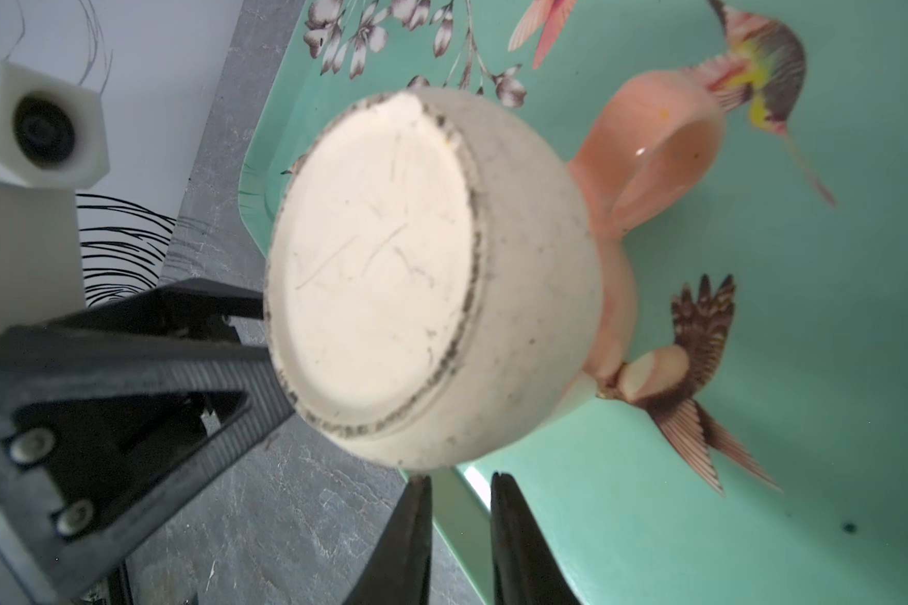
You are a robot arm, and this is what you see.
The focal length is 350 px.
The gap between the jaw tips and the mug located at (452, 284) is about 6.8 cm.
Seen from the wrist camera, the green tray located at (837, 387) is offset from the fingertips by 10.5 cm right.
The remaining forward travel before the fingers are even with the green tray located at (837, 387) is 1.4 cm.
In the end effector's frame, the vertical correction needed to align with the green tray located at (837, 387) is 2.3 cm up.
